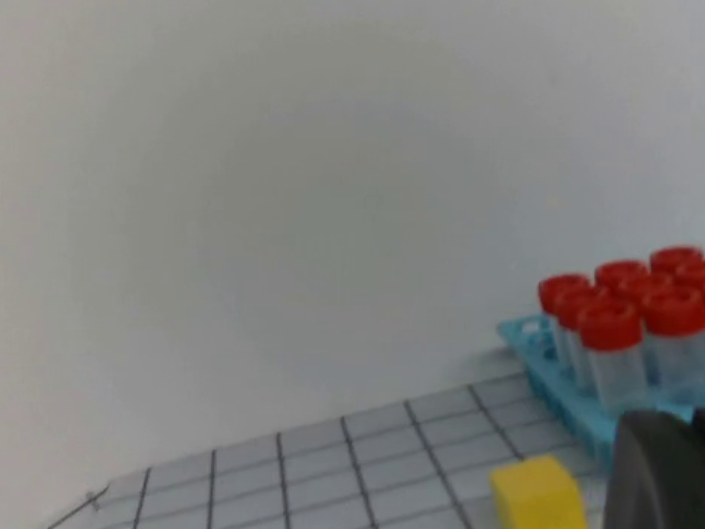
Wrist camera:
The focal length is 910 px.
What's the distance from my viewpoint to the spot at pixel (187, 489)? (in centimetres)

66.2 centimetres

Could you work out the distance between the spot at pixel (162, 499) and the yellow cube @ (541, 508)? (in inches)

11.9 inches

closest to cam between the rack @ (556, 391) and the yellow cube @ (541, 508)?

The yellow cube

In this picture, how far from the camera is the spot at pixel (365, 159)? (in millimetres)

660 millimetres

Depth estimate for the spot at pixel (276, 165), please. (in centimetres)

65.7 centimetres

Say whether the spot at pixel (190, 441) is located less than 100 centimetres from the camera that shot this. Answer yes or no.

Yes

